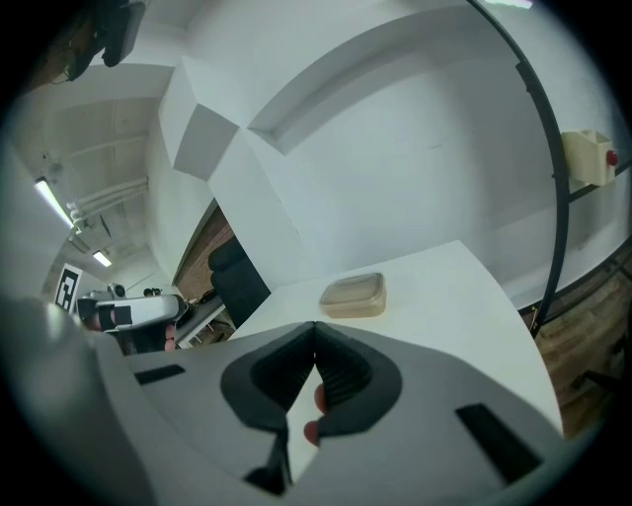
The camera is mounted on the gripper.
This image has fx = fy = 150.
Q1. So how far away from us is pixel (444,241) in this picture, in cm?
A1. 51.0 centimeters

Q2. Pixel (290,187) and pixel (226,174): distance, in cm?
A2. 32.6 centimeters

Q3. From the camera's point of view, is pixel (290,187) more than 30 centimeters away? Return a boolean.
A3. true

